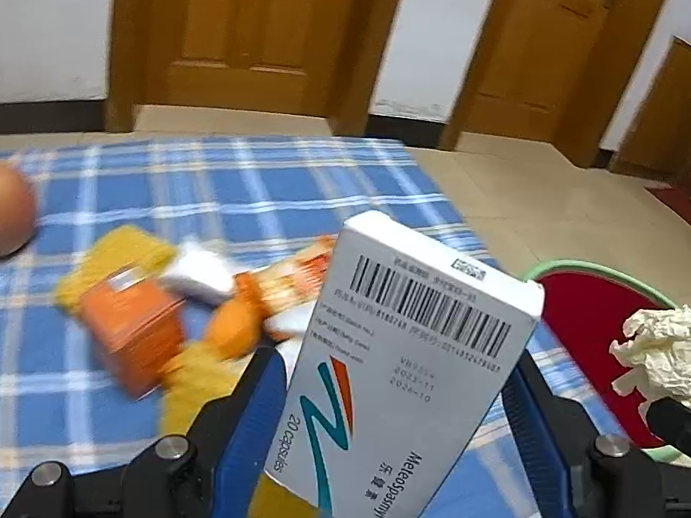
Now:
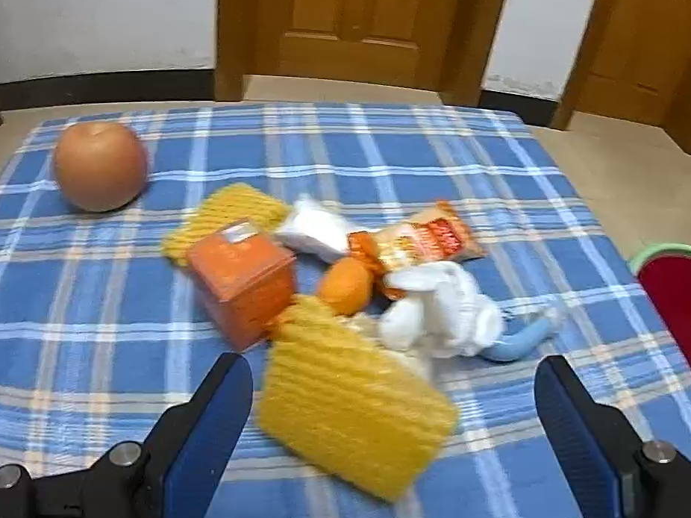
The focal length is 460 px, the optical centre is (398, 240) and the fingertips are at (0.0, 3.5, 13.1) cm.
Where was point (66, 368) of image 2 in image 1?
out of view
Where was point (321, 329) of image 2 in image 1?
[211, 374]
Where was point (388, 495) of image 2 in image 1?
out of view
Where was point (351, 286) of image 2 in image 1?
[238, 328]
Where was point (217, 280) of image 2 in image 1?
[109, 327]
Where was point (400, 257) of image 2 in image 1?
[284, 297]
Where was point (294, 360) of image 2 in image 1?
[187, 406]
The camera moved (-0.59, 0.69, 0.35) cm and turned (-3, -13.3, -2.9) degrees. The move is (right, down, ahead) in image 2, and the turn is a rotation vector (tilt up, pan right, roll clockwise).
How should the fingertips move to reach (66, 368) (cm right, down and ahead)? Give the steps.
Same point in image 1: out of view, so can't triangulate
Estimated depth ≈ 20.4 cm
Right of the camera ≈ -18.9 cm
Down from the camera ≈ 7.3 cm
From the fingertips = (right, down, depth) − fingertips = (-18.9, 7.3, 20.4) − (0.0, 3.5, 13.1) = (-18.9, 3.8, 7.3) cm
Between the fingers? no
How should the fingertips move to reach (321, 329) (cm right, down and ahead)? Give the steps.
Same point in image 1: (211, 374)
Lens distortion: too large to triangulate
Estimated depth ≈ 17.1 cm
Right of the camera = (x − centre x) × depth / focal length = (321 − 398) × 17.1 / 460 = -2.9 cm
Down from the camera = (y − centre y) × depth / focal length = (329 − 240) × 17.1 / 460 = 3.3 cm
From the fingertips = (right, down, depth) − fingertips = (-2.9, 3.3, 17.1) − (0.0, 3.5, 13.1) = (-2.9, -0.2, 4.0) cm
Between the fingers? no
